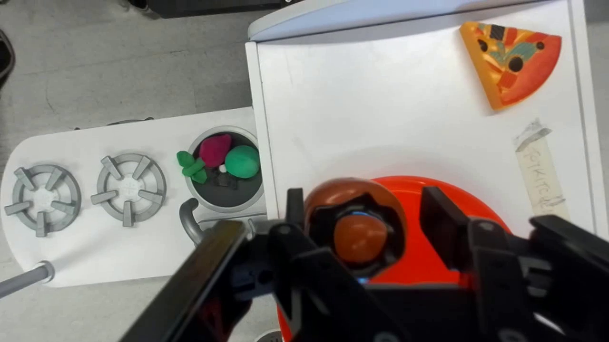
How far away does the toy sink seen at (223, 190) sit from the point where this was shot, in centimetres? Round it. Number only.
70
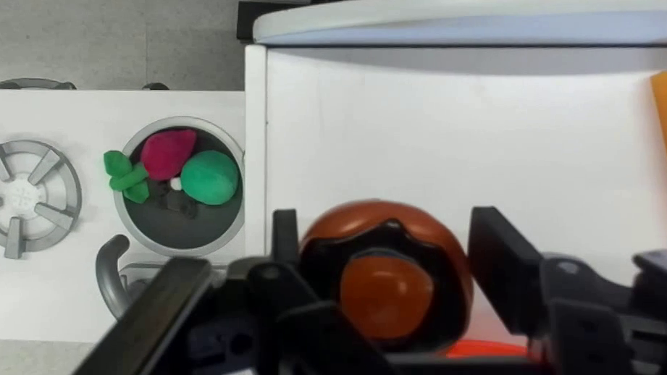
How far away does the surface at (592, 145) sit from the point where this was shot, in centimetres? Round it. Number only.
23
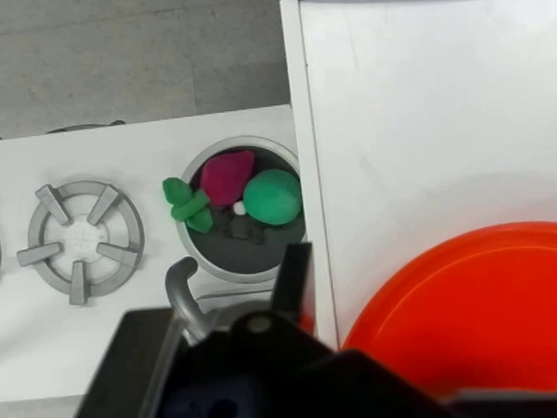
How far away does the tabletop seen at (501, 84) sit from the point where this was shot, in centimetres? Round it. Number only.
26
